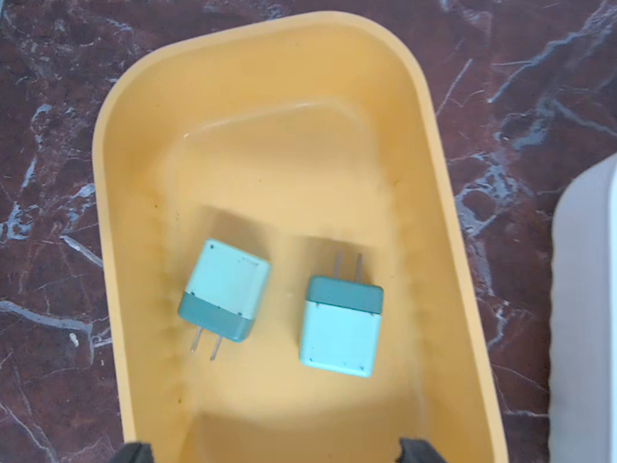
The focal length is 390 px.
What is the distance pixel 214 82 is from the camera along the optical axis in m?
0.22

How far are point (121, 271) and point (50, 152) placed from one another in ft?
0.42

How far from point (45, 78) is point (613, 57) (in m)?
0.37

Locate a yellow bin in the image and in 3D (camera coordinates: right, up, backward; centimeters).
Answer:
[261,70], at (-2.7, 8.3, -21.7)

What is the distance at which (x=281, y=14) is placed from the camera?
0.27 m

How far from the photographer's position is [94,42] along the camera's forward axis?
262 millimetres

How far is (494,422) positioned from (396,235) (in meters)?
0.10

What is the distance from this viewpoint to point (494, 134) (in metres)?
0.26

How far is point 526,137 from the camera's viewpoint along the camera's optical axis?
0.26 meters

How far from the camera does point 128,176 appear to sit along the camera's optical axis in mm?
206

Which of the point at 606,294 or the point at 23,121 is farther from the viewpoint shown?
the point at 23,121

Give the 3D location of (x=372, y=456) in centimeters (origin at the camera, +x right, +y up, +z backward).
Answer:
(3.5, -12.1, -22.9)

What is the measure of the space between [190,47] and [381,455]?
231mm

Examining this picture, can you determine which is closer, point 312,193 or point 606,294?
point 606,294

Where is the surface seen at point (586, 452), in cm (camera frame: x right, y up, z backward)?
(12.6, -9.5, -19.1)

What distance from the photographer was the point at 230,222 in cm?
24.4

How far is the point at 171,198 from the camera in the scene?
0.24 metres

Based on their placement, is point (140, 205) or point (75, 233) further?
point (75, 233)
